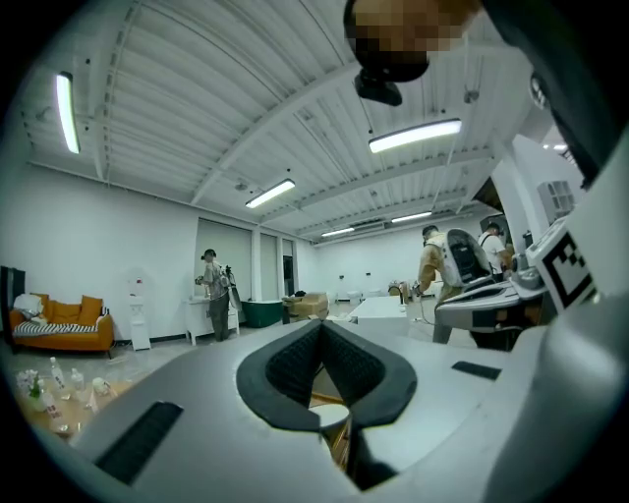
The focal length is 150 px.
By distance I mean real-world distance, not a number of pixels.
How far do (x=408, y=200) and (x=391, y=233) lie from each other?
1.510 meters

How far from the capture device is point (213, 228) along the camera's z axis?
3076 mm

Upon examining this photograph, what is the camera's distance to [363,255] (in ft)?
17.020

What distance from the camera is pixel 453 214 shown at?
12.100 ft

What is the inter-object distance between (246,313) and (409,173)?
4329 millimetres

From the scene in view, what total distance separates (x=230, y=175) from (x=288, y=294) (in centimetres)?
397.4

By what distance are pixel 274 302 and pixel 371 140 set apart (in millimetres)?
3766

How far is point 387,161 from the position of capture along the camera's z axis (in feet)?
7.015

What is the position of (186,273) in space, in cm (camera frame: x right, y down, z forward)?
(-257.8, 49.2, 231.9)

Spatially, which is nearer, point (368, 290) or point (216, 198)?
point (216, 198)

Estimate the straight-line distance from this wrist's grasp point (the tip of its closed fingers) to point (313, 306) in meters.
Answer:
3.588

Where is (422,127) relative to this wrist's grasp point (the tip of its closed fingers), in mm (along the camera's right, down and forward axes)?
(1109, -1364, 1022)

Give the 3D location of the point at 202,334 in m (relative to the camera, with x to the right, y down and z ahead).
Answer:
(-2.057, 1.538, 2.035)

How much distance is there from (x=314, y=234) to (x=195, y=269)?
369.4 centimetres

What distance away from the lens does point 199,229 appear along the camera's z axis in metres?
2.753

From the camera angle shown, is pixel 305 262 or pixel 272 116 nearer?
pixel 272 116

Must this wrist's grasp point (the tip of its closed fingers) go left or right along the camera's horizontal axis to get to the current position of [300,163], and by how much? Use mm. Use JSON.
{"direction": "left", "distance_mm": 293}

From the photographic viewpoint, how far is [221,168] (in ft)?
5.675

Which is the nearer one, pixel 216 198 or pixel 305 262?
pixel 216 198

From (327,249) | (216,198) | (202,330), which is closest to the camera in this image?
(202,330)

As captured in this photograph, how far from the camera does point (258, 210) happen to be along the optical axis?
3597 mm

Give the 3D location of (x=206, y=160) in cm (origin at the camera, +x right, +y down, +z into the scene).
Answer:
(-164.2, -129.8, 169.5)

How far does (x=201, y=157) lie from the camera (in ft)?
5.377

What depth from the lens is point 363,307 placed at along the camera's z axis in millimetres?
2234

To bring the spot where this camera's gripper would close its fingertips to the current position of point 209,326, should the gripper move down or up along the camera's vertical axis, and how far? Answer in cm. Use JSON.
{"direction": "down", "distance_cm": 137.7}

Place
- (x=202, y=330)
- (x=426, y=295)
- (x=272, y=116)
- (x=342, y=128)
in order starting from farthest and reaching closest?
(x=426, y=295), (x=202, y=330), (x=342, y=128), (x=272, y=116)

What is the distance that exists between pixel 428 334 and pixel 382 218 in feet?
11.586
